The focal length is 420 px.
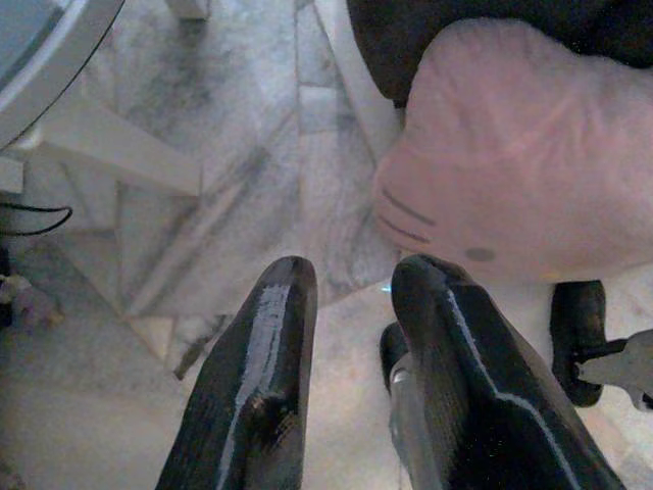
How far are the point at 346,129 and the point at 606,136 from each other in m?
0.382

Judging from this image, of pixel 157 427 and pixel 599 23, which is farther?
pixel 157 427

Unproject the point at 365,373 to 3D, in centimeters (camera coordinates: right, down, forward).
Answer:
(4.9, 19.5, 61.3)

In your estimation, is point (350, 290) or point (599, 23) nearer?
point (599, 23)

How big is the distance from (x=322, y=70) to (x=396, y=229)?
0.279 meters

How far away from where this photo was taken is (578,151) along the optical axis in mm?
309

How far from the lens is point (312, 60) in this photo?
630mm

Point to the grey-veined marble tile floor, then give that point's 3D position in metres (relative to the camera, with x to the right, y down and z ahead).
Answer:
[204,204], at (-0.200, -0.059, 0.639)

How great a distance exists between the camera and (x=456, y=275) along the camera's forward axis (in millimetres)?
82

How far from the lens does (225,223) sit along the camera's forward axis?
636 mm

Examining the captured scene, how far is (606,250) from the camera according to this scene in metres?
0.402

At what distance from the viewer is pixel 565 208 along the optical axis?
1.150ft

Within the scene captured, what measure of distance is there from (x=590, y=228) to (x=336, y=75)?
42.3 cm

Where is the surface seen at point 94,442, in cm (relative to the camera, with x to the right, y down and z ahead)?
(-38.0, 31.8, 64.3)

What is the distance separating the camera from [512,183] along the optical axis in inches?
13.43

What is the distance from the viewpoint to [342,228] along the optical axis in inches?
24.50

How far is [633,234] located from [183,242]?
573 mm

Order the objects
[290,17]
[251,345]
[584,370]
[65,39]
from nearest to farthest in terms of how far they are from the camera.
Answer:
[251,345] < [65,39] < [584,370] < [290,17]
